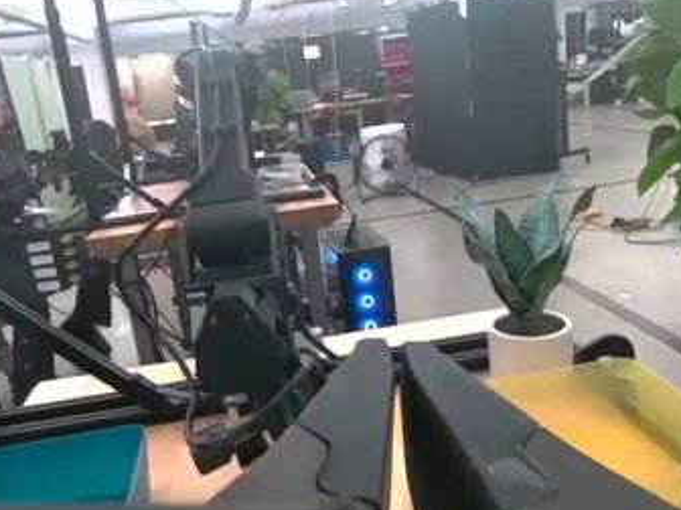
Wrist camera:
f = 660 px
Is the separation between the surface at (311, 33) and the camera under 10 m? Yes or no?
Yes.
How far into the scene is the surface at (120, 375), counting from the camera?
0.77 m.
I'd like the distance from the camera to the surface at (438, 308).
3.16 m.
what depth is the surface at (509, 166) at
5.09 m.
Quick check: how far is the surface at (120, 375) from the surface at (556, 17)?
4.92 m.
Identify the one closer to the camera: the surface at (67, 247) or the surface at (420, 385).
The surface at (420, 385).
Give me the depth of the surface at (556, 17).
4.89 m.
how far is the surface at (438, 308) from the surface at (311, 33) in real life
2.67 m.
